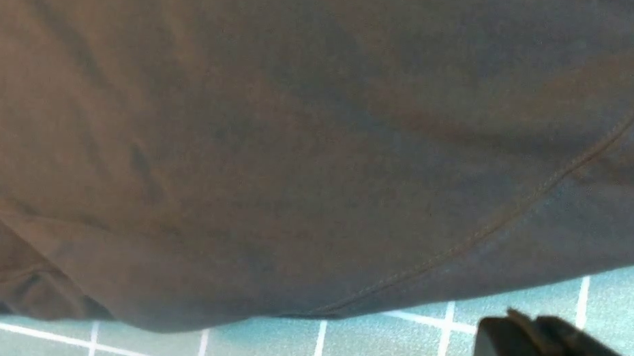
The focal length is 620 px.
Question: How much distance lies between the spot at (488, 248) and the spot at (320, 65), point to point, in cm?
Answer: 10 cm.

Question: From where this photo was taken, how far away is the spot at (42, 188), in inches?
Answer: 10 in.

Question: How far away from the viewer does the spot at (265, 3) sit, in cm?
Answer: 26 cm.

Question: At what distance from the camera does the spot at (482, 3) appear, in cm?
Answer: 25 cm.

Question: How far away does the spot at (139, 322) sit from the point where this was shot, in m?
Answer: 0.26 m.

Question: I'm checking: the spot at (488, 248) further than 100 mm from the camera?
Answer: Yes.

